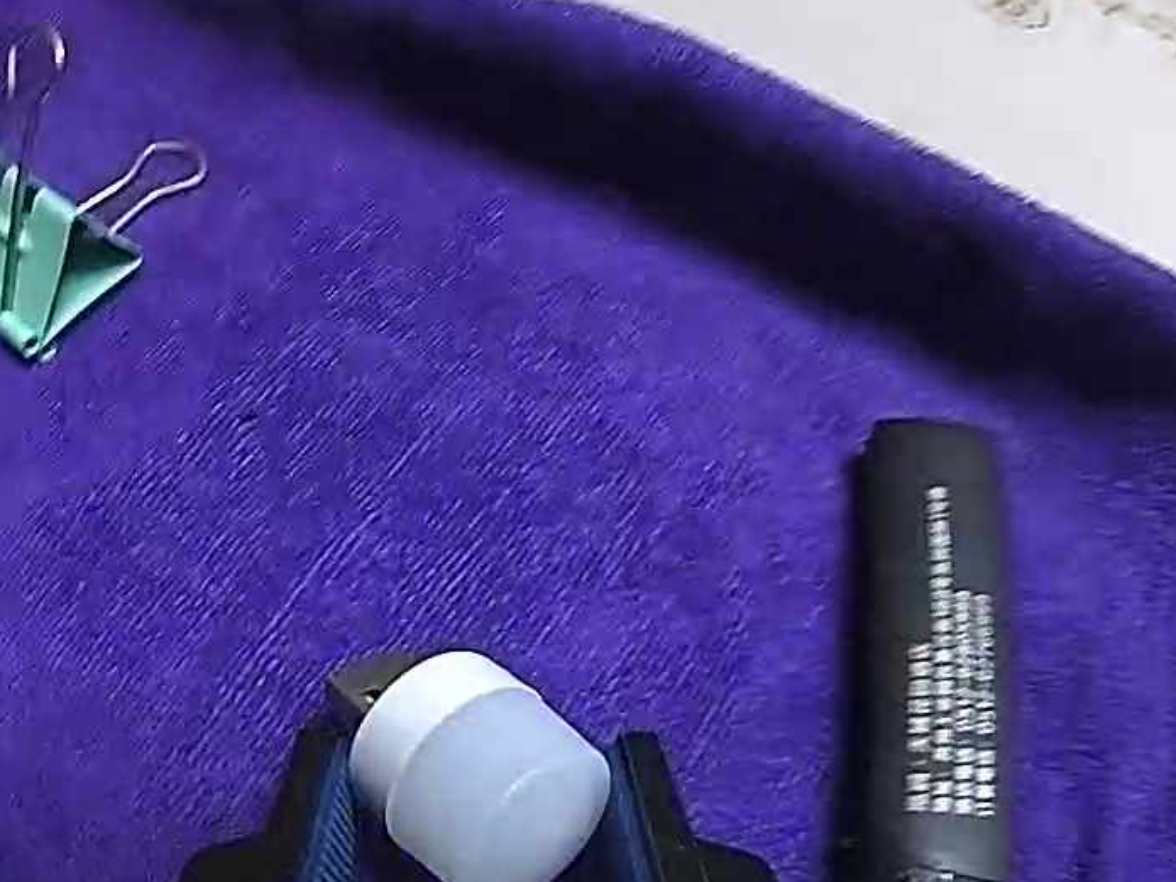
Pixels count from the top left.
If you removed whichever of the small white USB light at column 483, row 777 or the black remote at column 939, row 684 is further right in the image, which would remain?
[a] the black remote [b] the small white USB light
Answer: b
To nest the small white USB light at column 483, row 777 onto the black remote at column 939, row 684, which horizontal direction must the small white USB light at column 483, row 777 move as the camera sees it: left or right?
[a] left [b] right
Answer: b
